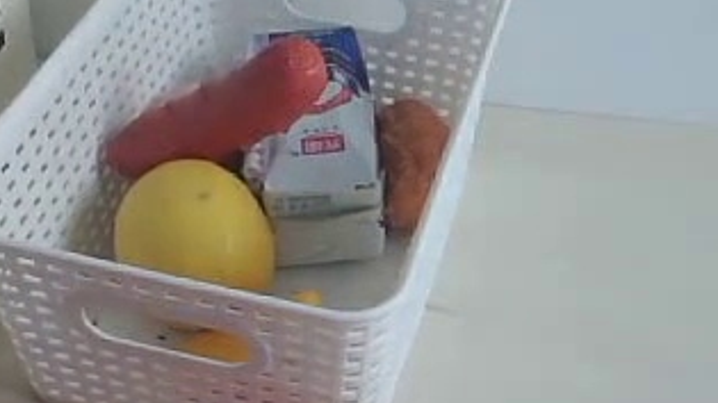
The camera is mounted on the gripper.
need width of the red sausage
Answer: 0.027 meters.
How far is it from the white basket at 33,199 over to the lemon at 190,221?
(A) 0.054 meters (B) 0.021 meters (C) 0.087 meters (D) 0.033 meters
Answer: A
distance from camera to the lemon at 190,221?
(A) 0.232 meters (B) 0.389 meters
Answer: B
